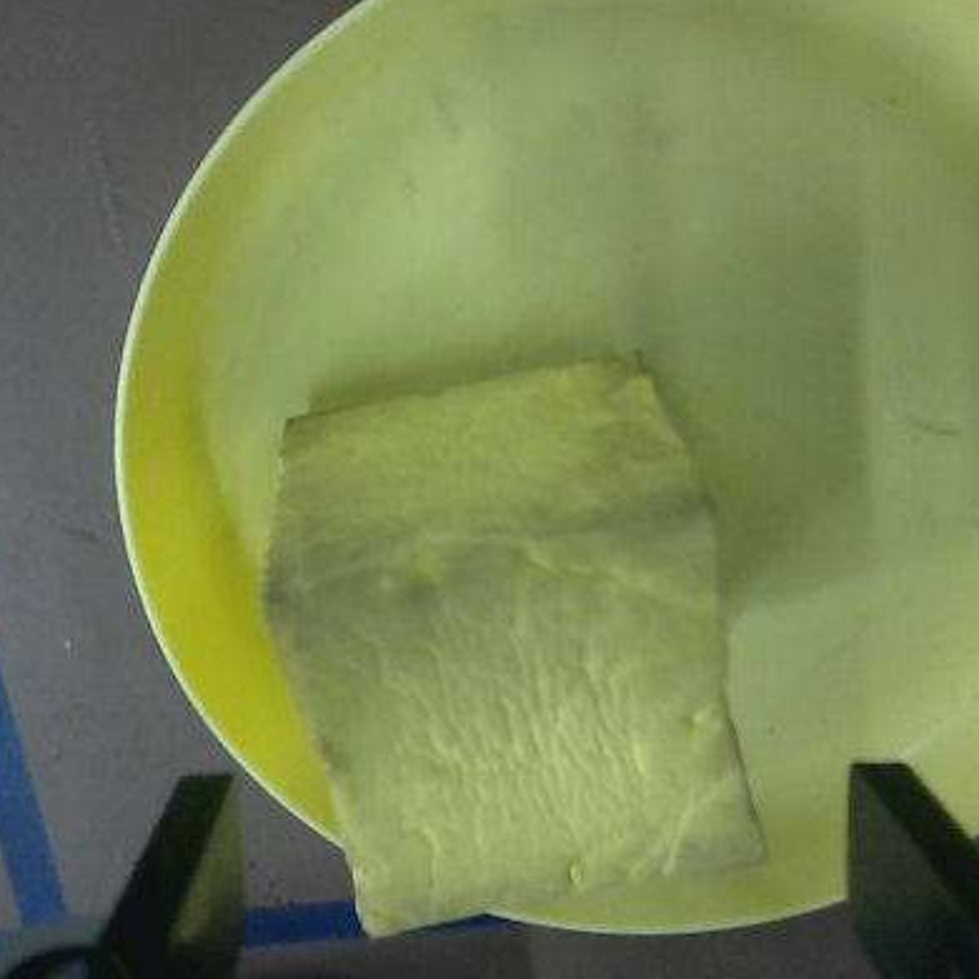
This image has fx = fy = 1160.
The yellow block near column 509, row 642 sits 15.7cm from the camera.
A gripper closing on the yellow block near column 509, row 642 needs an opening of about 6.0cm.
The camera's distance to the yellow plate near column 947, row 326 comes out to 20.0cm.
